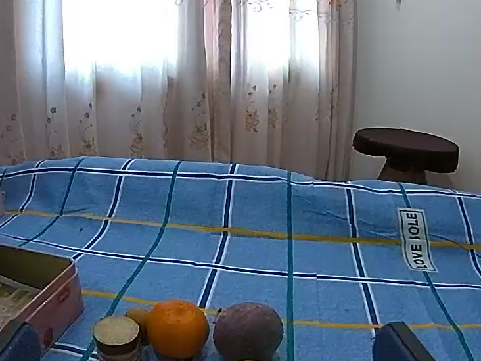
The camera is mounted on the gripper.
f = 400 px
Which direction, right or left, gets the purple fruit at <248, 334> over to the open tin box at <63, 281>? Left
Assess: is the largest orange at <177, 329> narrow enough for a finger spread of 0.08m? Yes
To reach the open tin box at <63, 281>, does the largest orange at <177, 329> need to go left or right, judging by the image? Left
